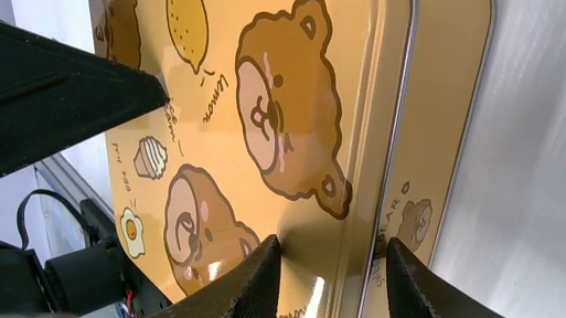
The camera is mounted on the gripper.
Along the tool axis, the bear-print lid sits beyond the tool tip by 1.4 inches.
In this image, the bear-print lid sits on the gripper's left.
